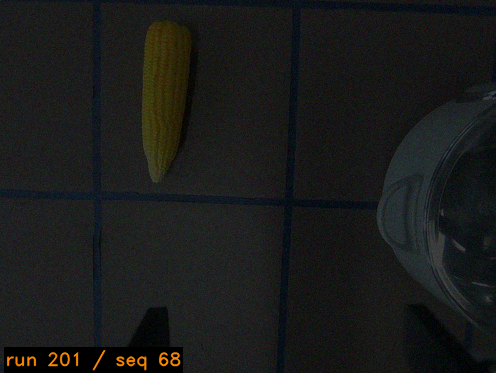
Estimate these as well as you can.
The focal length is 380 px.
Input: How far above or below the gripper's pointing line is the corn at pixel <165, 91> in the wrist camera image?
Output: 123 mm up
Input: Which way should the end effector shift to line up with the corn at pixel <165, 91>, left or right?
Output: Left
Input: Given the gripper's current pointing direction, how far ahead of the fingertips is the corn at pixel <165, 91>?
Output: 280 mm
